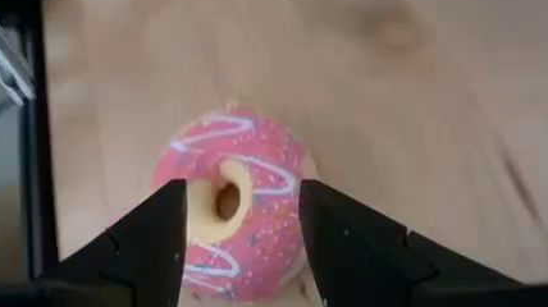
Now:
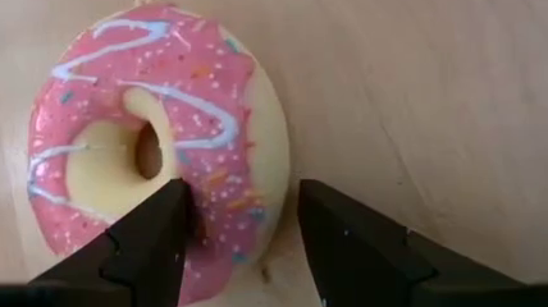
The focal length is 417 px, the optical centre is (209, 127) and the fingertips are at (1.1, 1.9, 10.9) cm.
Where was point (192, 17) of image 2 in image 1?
[267, 117]
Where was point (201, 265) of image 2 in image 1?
[262, 275]
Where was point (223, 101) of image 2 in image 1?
[288, 168]
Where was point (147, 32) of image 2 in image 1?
[240, 125]
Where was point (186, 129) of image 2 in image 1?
[263, 183]
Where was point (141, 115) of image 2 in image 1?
[229, 176]
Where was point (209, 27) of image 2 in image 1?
[279, 124]
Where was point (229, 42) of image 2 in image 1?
[291, 135]
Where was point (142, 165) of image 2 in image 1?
[221, 212]
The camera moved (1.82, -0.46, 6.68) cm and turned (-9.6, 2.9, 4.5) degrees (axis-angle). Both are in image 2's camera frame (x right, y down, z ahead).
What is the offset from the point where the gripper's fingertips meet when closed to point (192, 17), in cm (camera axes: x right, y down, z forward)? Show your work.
In image 1: (267, 117)
Lens distortion: small
Without the rotation = (267, 117) rotated by (9.6, -2.9, -4.5) degrees = (243, 43)
Shift in x = 243 - 192 = 51 px
Pixels from centre = 243 - 209 = 34 px
Depth = (focal length × move right - pixels from centre × move ahead) / shift = (417 × 1.82 - 34 × 6.68) / 51 = (758.94 - 227.12) / 51 = 531.82 / 51 = 10.4 cm
Right of the camera = (x - centre x) × depth / focal length = (192 - 209) × 10.4 / 417 = -0.4 cm
Down from the camera = (y - centre y) × depth / focal length = (17 - 127) × 10.4 / 417 = -2.7 cm
Offset = (right, down, depth) - fingertips = (-0.4, -2.7, 10.4) - (1.1, 1.9, 10.9) = (-1.5, -4.6, -0.5) cm
Would closing now pinch that exact spot? no
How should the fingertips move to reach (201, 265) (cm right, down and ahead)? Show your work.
In image 1: (262, 275)
Lens distortion: small
Without the rotation = (262, 275) rotated by (9.6, -2.9, -4.5) degrees = (247, 196)
Shift in y = 196 - 265 = -69 px
Pixels from centre = 196 - 127 = 69 px
Depth = (focal length × move down - pixels from centre × move ahead) / shift = (417 × (-0.46) - 69 × 6.68) / (-69) = (-191.82 - 460.92) / (-69) = -652.74 / (-69) = 9.5 cm
Right of the camera = (x - centre x) × depth / focal length = (201 - 209) × 9.5 / 417 = -0.2 cm
Down from the camera = (y - centre y) × depth / focal length = (265 - 127) × 9.5 / 417 = 3.1 cm
Offset = (right, down, depth) - fingertips = (-0.2, 3.1, 9.5) - (1.1, 1.9, 10.9) = (-1.3, 1.2, -1.4) cm
Would closing now pinch that exact spot? yes
